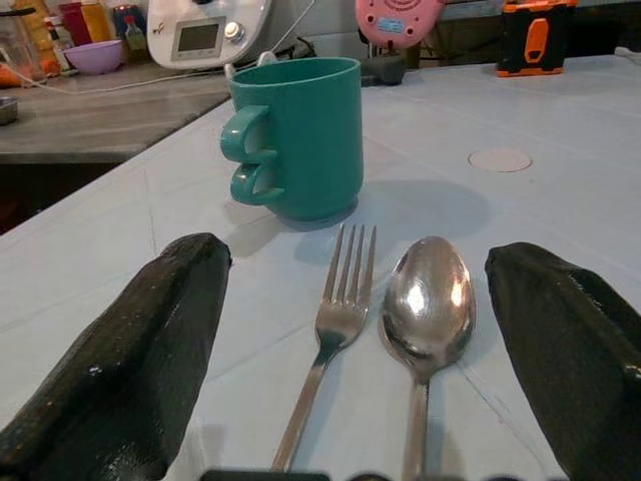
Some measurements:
Prompt: The teal mug @ (294, 134) is how far from the camera, in cm?
Response: Depth: 22.7 centimeters.

Prompt: What distance separates pixel (349, 97) from the teal mug @ (294, 134), in cm?
Response: approx 3.8 centimeters

Prompt: How far back from the lens is pixel (349, 97), in cm?
Response: Roughly 23.3 centimeters.

Prompt: depth from camera for pixel (587, 357)
Report lengths in cm.
Response: The camera is 6.6 centimeters from pixel (587, 357).

Prompt: Is distance camera to pixel (170, 126) smaller than 100 centimeters?
Response: yep

Prompt: what is distance of pixel (89, 37) to the camera
Report lengths in cm.
Response: 109.1 centimeters from the camera.

